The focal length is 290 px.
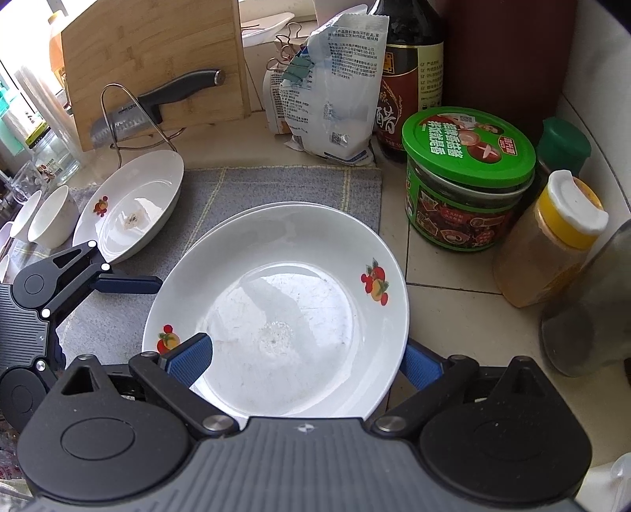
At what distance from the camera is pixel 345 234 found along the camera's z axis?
17.1 centimetres

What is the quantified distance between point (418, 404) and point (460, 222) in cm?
15.7

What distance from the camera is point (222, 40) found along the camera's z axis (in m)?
0.229

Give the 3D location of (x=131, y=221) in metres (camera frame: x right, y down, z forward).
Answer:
(-0.212, -0.060, 0.312)

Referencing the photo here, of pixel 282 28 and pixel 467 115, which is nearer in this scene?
pixel 467 115

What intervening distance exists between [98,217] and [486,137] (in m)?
0.444

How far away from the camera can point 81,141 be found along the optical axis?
0.368 meters

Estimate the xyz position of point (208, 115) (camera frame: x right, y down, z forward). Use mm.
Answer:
(-112, -179, 292)

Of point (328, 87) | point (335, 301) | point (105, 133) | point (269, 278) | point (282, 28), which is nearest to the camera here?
point (335, 301)

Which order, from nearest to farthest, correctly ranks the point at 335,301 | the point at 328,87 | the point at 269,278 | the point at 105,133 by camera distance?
the point at 335,301, the point at 269,278, the point at 328,87, the point at 105,133

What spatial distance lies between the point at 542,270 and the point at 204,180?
342 millimetres

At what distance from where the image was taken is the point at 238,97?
0.269 meters

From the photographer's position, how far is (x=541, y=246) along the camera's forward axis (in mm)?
137

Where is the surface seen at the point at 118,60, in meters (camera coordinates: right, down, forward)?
(-0.255, -0.286, 0.261)

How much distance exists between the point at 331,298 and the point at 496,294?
0.132 metres

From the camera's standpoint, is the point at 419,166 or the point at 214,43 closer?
the point at 419,166

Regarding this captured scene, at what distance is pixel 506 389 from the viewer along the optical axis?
6.3 centimetres

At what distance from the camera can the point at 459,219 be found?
0.589 feet

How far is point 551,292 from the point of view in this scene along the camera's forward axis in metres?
0.153

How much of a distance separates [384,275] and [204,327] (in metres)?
0.120

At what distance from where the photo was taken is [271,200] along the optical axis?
280 millimetres

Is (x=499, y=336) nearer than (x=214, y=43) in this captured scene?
Yes

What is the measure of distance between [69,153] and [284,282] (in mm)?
625
